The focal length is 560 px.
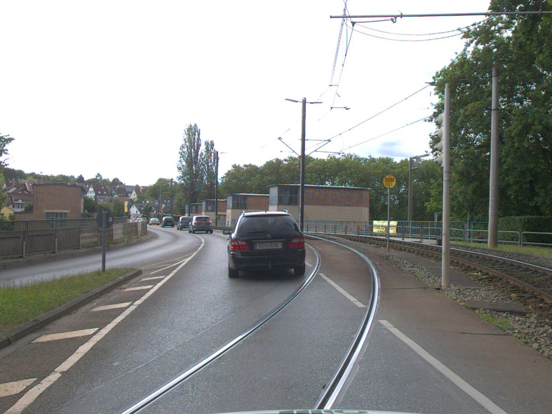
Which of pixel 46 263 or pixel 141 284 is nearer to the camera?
pixel 141 284

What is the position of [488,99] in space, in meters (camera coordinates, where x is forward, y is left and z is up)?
(29.83, -11.54, 5.57)

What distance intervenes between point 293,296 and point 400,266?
6.41 metres

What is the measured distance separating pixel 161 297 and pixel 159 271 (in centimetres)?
621

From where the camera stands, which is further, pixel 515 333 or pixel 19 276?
pixel 19 276

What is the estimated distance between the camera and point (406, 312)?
8.42 metres

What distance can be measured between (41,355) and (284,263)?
5.61 m

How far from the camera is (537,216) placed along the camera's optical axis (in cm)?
2957

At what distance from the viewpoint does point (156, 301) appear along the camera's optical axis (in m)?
10.3

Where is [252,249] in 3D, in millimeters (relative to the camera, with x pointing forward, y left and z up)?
(11262, 465, -818)

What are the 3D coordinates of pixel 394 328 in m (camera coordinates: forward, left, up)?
(7.24, -1.54, -1.51)

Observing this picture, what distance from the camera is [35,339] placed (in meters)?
7.10

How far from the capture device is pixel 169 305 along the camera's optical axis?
9.67 meters

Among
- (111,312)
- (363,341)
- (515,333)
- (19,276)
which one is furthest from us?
(19,276)

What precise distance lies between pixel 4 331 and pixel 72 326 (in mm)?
1083

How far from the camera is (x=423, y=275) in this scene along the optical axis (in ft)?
46.9

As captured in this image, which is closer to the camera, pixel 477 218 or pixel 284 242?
pixel 284 242

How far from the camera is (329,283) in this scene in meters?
12.0

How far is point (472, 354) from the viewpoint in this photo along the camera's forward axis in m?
5.89

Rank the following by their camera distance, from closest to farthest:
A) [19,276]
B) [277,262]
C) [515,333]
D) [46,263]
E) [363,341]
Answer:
[363,341]
[515,333]
[277,262]
[19,276]
[46,263]

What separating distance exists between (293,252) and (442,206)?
2525 cm

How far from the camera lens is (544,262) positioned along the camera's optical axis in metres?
18.1

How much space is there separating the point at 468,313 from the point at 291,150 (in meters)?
32.5
